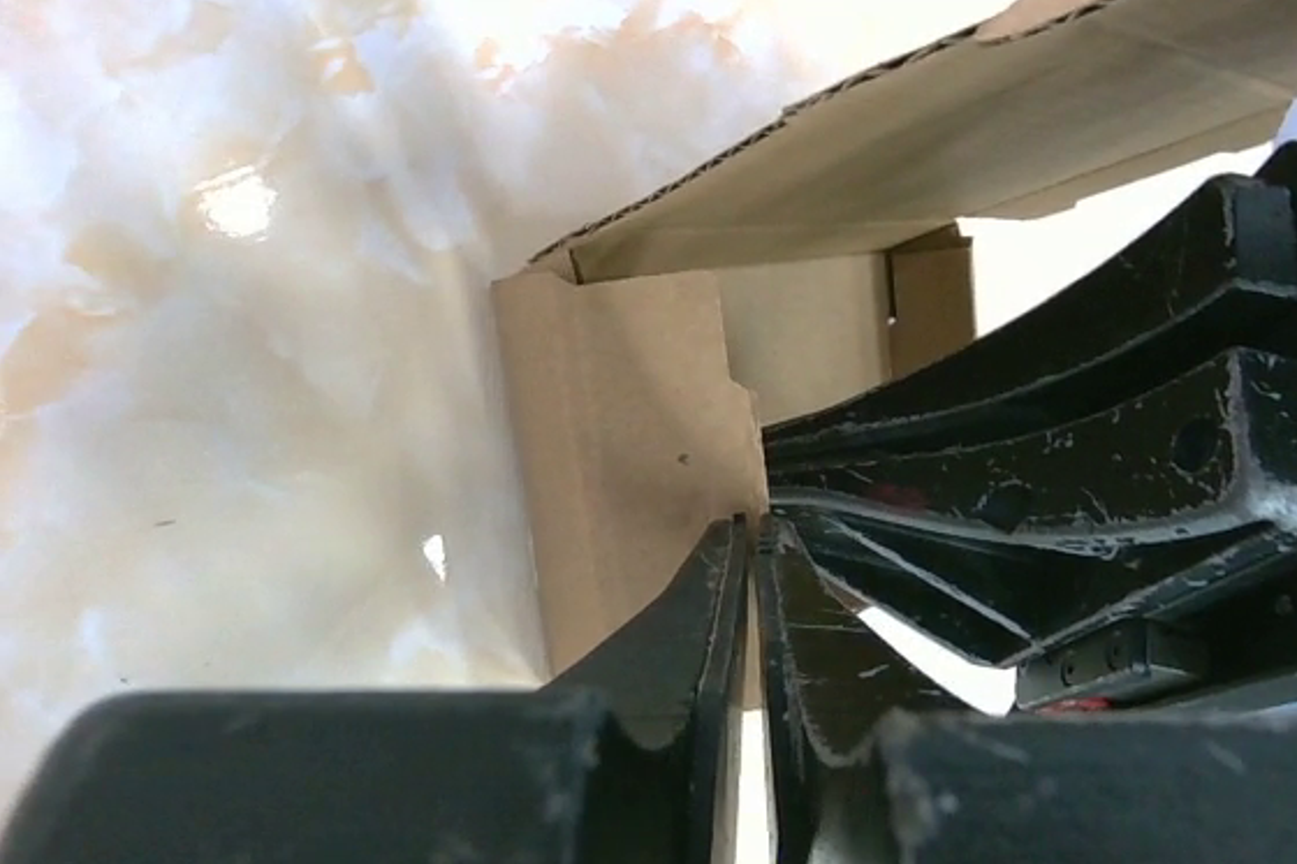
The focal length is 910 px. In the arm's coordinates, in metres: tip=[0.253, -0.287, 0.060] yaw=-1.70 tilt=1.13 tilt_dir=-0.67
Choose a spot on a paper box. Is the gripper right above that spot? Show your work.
Paper box: at (635, 448)
Going straight down, the gripper lands at: (571, 523)
Offset right in the picture ≈ -0.010 m (measured parallel to the ground, though from here the point appears right of the landing spot)
Offset up in the picture ≈ 0.015 m
Picture right, in the arm's axes = (cos(yaw), sin(yaw)) = (cos(-1.70), sin(-1.70)) = (-0.129, -0.992)
Picture up, in the arm's axes = (-sin(yaw), cos(yaw)) = (0.992, -0.129)
Move = offset right · picture right + offset up · picture up = -0.010 · (-0.129, -0.992) + 0.015 · (0.992, -0.129) = (0.016, 0.008) m
New position = tip + move = (0.253, -0.287) + (0.016, 0.008) = (0.269, -0.279) m
Length of the move = √(0.016² + 0.008²) = 0.018 m
Lined up (within 0.02 m)? 0.018 < 0.02, so yes
